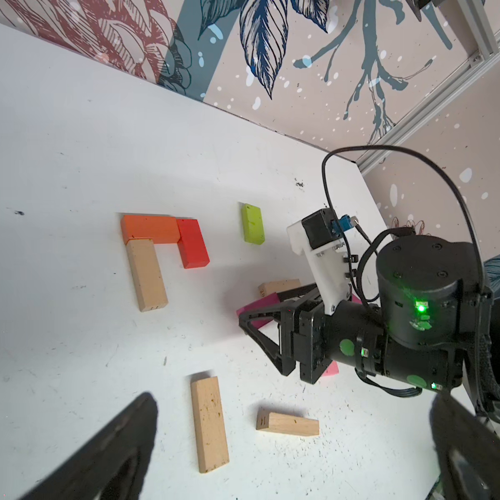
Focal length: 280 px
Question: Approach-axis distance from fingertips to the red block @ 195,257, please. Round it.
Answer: Roughly 10 inches ahead of the tips.

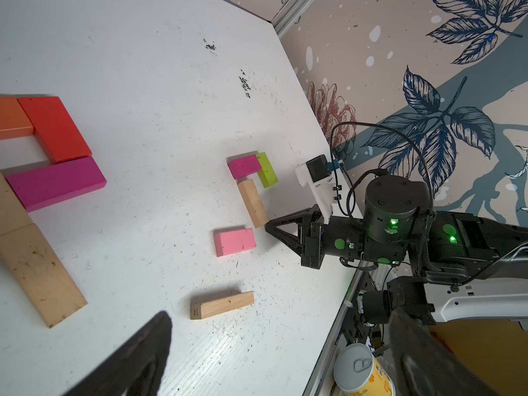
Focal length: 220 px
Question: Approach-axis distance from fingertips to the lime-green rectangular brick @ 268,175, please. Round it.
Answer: Roughly 13 inches ahead of the tips.

